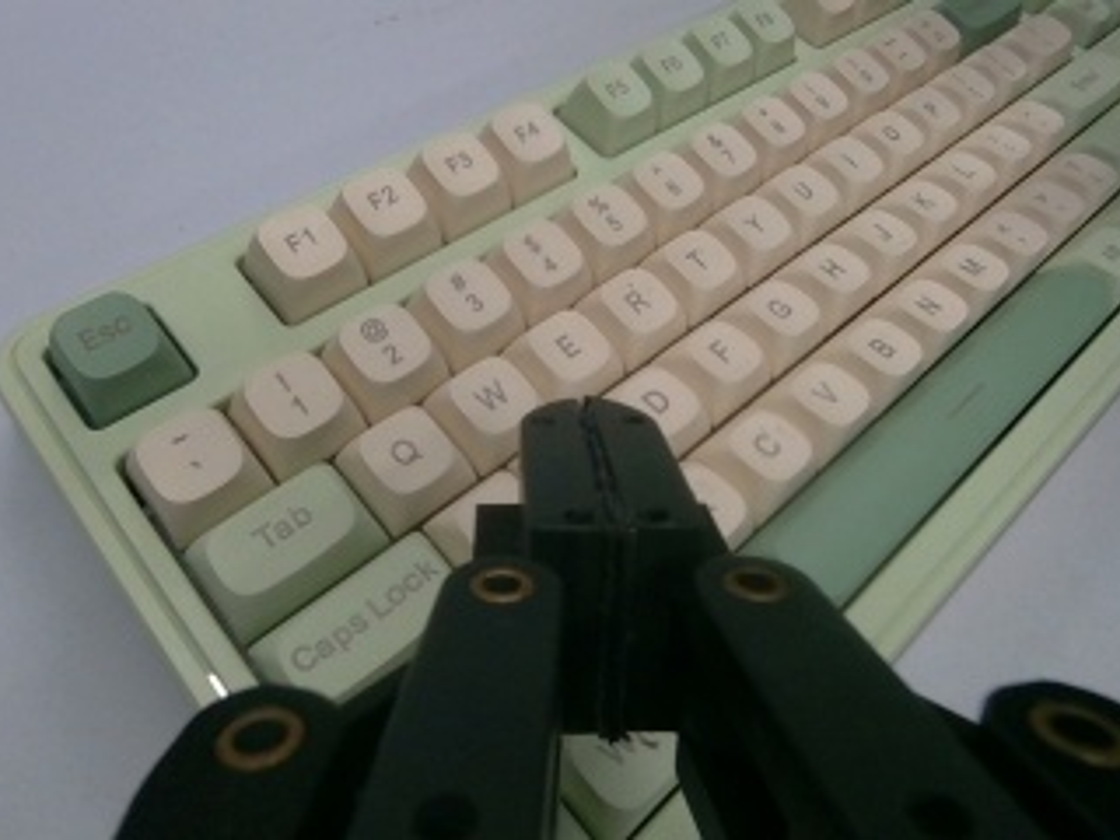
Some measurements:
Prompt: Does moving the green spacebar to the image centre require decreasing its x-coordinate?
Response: yes

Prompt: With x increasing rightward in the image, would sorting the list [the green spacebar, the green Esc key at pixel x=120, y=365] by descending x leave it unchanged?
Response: yes

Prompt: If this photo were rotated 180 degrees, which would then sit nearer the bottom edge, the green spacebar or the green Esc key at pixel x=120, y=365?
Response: the green Esc key

